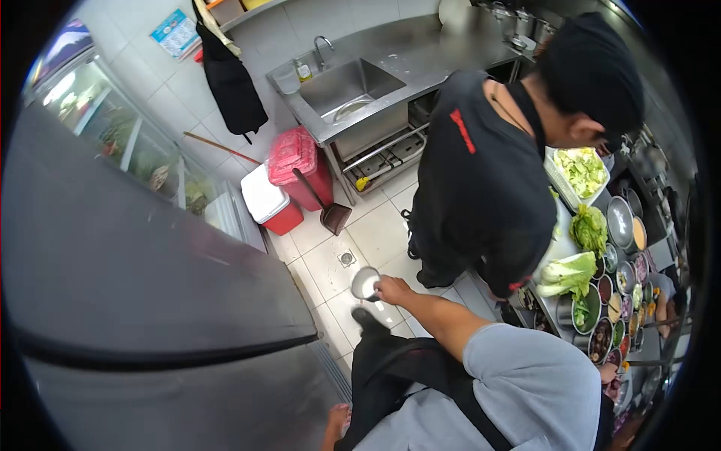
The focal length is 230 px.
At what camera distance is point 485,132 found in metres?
0.275

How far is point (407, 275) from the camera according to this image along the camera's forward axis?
1.496 m

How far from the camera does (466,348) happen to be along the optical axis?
11.24 inches

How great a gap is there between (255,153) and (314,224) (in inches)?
27.28

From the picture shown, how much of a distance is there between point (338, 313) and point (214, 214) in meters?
1.002

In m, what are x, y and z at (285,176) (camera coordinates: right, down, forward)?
(-0.380, -0.312, 1.247)

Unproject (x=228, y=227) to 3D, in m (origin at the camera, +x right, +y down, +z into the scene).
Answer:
(-0.740, -0.028, 1.245)

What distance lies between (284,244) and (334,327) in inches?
29.30

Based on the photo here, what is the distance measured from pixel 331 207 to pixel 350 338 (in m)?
0.954

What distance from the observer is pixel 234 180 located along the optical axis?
1.523 metres

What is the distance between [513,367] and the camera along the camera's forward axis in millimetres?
185

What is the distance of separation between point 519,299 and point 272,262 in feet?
4.290

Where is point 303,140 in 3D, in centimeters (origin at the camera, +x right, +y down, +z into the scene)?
(-29.8, -55.2, 130.4)

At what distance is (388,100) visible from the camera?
3.364ft

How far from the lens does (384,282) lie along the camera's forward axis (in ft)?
2.345

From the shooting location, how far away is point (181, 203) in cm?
93.2

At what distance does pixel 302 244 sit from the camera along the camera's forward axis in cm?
171.6

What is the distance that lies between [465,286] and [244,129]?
168.9 cm
